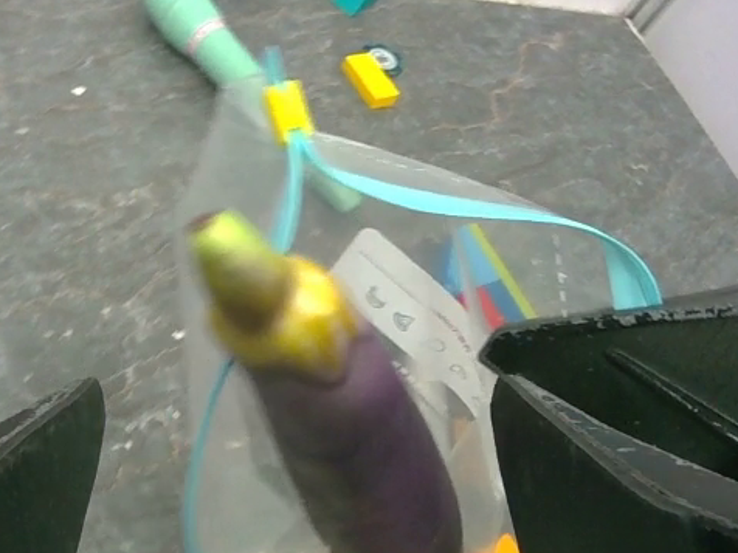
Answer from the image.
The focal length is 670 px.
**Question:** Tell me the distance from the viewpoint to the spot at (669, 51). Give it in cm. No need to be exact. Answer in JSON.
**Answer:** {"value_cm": 83}

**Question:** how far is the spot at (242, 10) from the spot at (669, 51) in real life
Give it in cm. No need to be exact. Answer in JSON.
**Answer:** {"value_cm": 52}

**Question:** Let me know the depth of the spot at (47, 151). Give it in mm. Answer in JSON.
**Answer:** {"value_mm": 428}

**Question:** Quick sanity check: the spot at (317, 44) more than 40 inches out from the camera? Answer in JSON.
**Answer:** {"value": false}

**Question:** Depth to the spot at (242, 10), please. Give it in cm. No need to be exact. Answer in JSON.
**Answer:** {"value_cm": 58}

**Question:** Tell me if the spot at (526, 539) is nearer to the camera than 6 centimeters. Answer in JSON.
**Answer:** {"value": false}

